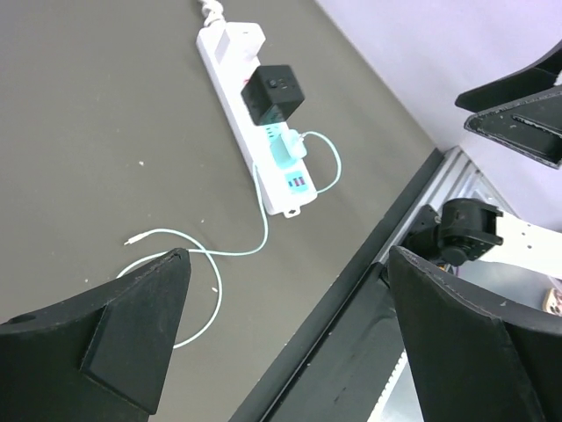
From the camera, how far is the black cube adapter?
approx. 46.0 cm
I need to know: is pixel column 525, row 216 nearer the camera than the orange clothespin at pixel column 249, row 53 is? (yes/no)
not in this picture
Do you see a white power strip anywhere? (yes/no)
yes
